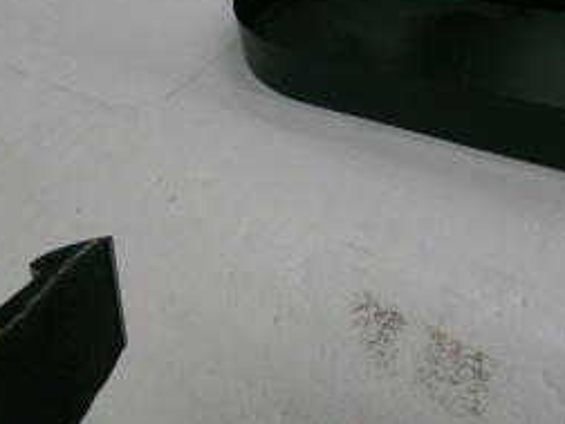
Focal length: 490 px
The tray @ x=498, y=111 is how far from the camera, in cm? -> 19.9 cm
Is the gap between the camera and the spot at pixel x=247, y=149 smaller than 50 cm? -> yes
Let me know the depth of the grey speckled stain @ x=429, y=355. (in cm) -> 15.6 cm
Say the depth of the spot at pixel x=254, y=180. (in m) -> 0.222 m
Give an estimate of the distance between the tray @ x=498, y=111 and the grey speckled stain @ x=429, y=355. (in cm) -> 10.7 cm
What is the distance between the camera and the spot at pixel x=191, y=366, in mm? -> 164 mm
